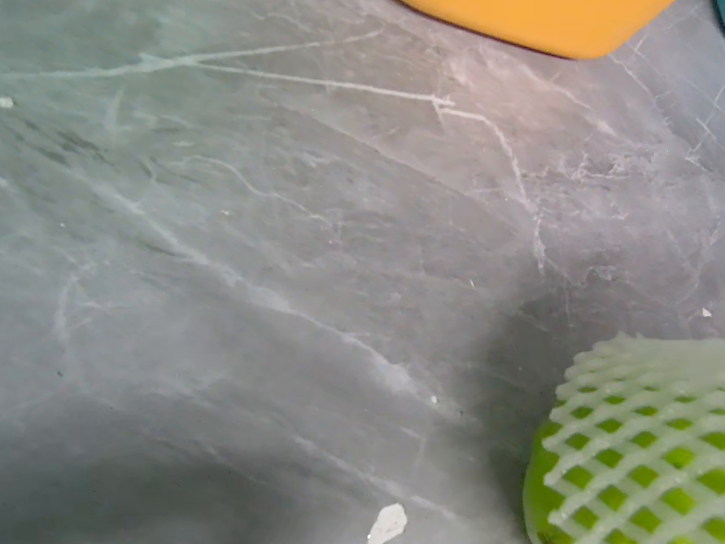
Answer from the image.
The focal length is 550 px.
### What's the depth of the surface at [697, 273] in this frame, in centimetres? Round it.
23

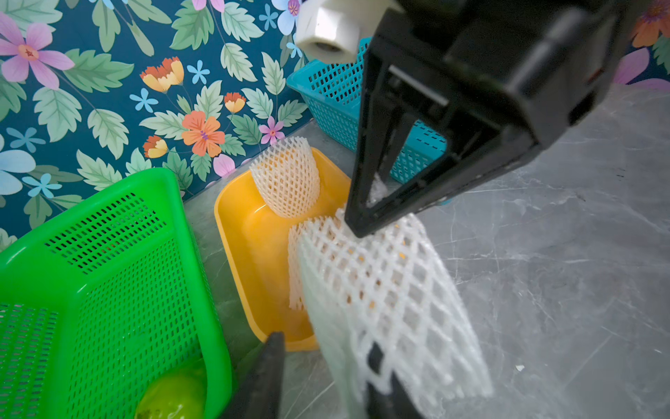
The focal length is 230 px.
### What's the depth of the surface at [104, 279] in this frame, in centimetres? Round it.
37

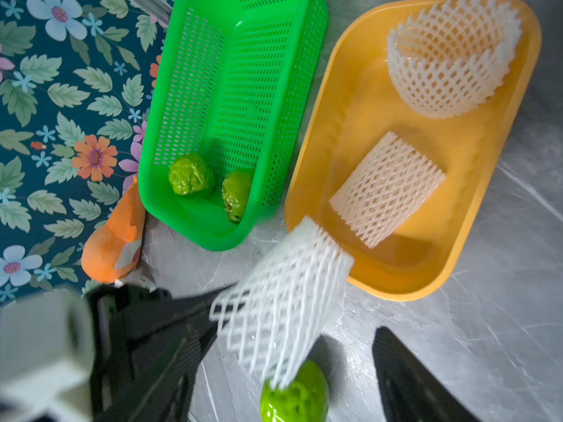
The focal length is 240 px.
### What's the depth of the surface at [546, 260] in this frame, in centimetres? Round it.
20

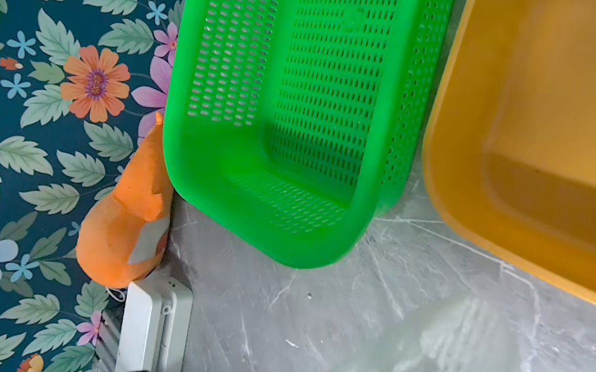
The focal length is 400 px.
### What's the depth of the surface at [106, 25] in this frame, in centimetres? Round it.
62

